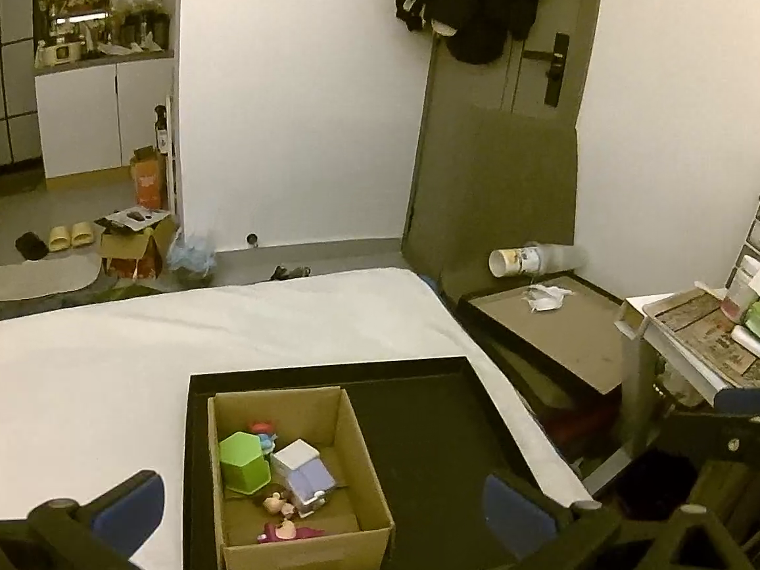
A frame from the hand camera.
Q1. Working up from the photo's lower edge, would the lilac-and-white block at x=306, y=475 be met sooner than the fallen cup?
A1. yes

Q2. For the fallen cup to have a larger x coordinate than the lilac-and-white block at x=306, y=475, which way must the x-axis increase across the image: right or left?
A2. right

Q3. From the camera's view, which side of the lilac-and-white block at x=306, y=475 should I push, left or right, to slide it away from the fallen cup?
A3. right

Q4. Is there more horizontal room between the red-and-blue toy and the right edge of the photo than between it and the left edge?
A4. yes

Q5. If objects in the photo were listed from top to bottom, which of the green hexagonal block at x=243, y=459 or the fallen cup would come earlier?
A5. the fallen cup

